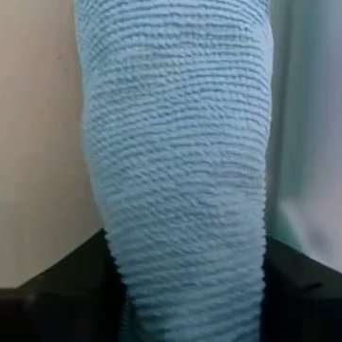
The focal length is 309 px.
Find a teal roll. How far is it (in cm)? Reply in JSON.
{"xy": [183, 275], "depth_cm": 6.5}
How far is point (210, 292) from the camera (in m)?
0.064
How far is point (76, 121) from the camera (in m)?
0.115
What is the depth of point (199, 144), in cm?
6.6
